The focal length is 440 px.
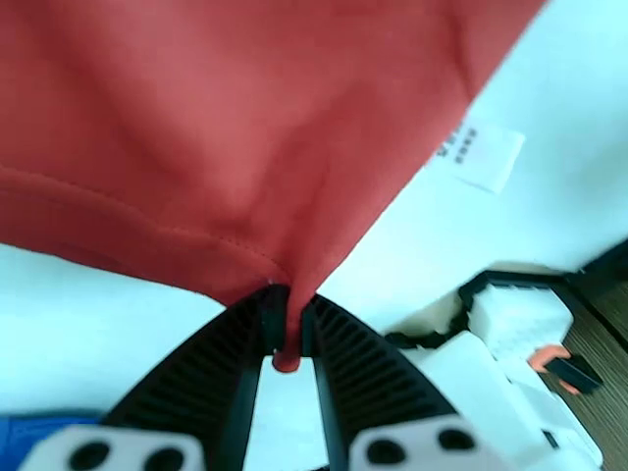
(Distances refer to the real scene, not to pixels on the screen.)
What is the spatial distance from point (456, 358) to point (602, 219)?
0.09 m

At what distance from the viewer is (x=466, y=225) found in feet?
0.58

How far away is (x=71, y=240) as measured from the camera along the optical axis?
0.12 meters

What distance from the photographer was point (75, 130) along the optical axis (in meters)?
0.11

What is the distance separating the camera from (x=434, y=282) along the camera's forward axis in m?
0.20

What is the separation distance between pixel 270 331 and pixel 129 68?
72 mm

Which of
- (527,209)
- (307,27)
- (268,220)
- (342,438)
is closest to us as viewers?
(342,438)

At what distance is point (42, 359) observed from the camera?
0.16 m

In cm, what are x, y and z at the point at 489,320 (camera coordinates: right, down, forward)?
(8.2, 4.0, 20.8)

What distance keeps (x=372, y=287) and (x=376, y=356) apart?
86 mm

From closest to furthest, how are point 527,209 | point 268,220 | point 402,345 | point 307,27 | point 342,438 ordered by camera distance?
1. point 342,438
2. point 307,27
3. point 268,220
4. point 527,209
5. point 402,345

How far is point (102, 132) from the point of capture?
0.11m

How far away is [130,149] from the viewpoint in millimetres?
112

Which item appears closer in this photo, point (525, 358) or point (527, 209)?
point (527, 209)

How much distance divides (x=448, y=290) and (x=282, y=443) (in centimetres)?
13.6

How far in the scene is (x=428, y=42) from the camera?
0.377 ft

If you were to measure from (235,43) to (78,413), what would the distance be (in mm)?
162

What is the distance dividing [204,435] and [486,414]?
145mm

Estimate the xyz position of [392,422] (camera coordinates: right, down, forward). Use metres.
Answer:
(0.014, 0.034, 0.081)

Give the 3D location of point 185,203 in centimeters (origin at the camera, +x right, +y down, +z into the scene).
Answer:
(-3.6, -0.9, 12.3)

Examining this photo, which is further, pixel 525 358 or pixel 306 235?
pixel 525 358

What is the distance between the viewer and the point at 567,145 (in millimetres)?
164

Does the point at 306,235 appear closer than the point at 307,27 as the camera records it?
No
